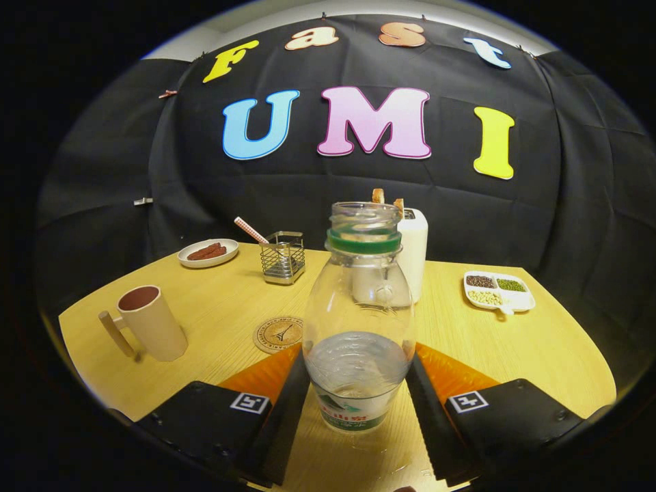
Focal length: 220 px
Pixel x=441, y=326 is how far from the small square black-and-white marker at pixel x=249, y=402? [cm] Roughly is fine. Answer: 32
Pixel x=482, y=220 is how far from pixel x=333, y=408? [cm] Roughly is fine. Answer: 72
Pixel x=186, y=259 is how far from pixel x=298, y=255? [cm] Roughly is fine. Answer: 42
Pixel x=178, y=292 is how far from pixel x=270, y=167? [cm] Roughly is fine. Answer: 54
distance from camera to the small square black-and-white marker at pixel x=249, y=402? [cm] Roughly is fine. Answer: 6
